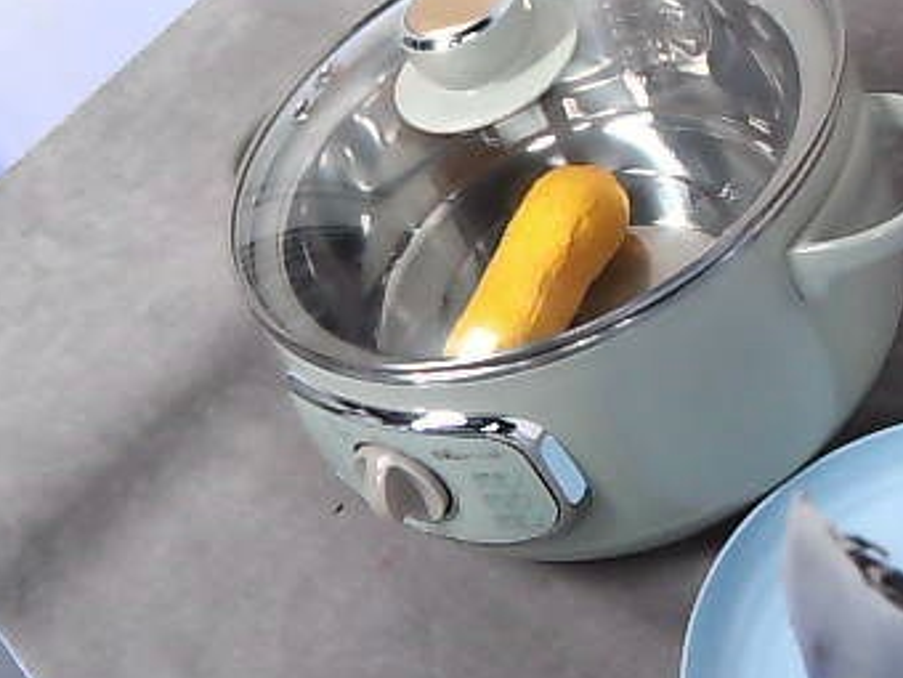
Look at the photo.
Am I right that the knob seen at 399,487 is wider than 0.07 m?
Nope.

